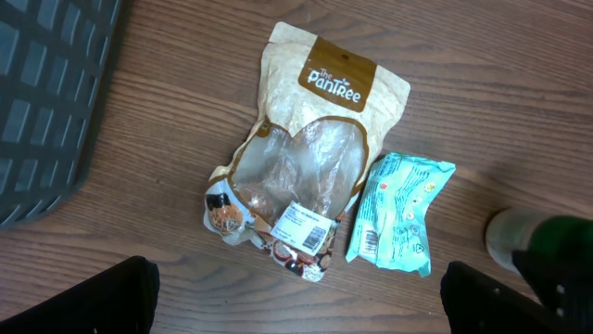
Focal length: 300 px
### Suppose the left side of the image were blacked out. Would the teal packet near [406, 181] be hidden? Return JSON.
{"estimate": "no"}

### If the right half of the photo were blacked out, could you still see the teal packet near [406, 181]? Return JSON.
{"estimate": "no"}

